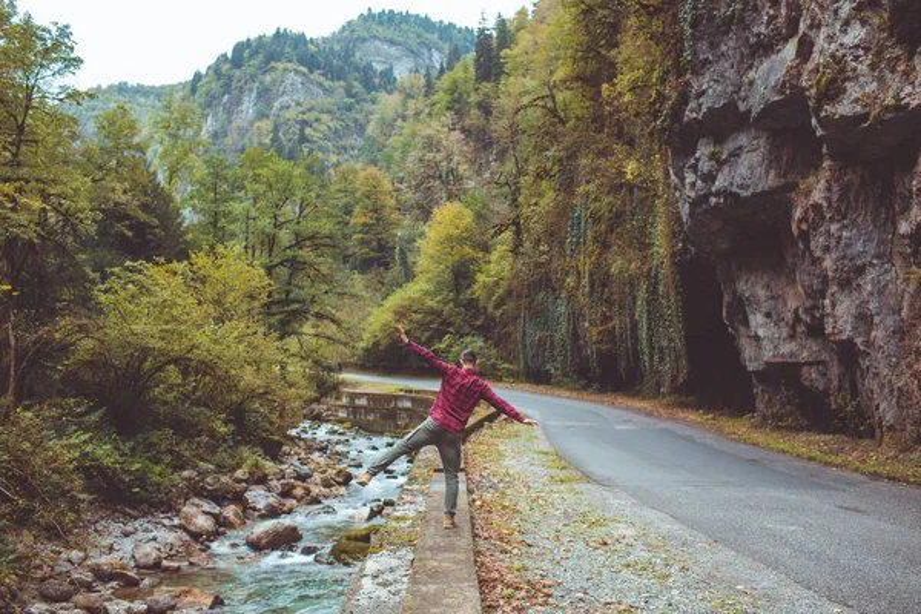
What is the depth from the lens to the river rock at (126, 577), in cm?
797.3
